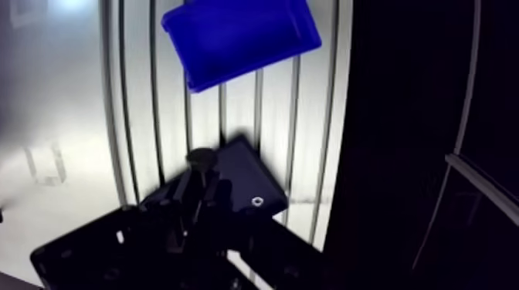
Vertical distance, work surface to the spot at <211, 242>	32 centimetres
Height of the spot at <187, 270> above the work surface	34 centimetres
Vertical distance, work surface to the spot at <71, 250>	33 centimetres
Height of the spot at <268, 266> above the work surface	32 centimetres
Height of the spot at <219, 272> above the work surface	34 centimetres
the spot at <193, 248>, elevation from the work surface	32 centimetres
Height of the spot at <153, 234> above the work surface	32 centimetres
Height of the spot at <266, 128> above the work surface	0 centimetres
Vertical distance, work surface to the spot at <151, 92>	0 centimetres
